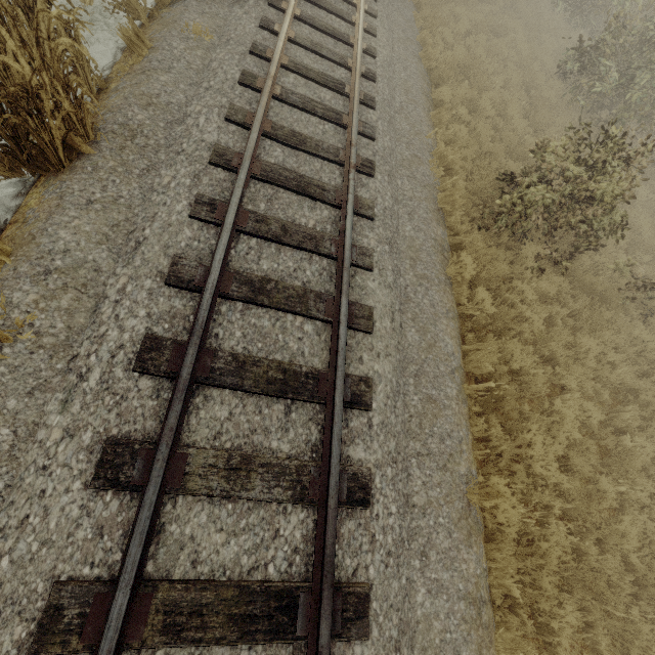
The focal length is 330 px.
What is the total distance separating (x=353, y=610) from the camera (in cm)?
289

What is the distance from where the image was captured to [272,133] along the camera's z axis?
5.09 metres

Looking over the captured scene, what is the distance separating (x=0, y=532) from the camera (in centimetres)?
245

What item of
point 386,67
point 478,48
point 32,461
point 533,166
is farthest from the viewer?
point 478,48

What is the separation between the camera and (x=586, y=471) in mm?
4977

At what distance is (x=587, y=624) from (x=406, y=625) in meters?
3.09

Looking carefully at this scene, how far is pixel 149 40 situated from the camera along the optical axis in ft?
18.3

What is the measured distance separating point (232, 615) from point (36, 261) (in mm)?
3776

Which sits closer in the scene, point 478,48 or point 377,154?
point 377,154

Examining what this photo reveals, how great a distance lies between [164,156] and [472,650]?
677cm

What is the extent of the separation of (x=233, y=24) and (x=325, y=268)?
18.1 feet

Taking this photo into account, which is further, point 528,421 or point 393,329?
point 528,421

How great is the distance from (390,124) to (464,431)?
5.98 metres

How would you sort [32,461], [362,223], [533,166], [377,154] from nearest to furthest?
[32,461], [362,223], [377,154], [533,166]

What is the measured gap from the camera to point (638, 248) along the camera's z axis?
30.2 ft

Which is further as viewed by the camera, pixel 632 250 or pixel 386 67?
pixel 632 250

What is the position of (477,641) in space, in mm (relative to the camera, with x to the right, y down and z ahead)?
(1539, 3220, 3361)

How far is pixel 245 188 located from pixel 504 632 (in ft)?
20.3

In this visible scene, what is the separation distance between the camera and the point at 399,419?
3982mm

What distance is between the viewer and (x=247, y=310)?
3.78 meters

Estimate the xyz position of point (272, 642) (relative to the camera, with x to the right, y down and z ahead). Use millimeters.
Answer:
(-436, 2507, 2609)

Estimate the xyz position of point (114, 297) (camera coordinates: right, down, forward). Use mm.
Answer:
(-2208, -312, 3389)

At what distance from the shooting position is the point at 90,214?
12.3 feet
